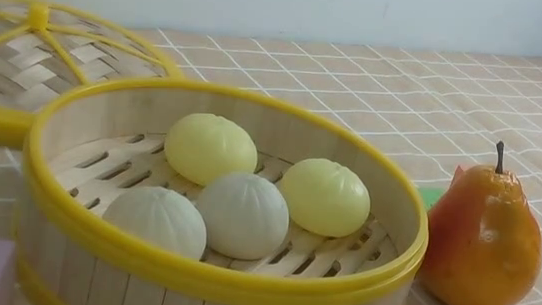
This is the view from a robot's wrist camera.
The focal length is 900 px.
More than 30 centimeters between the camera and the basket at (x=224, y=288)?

yes

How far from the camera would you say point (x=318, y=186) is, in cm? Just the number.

51.6

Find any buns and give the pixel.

(x=242, y=216)

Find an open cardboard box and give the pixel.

open cardboard box not visible

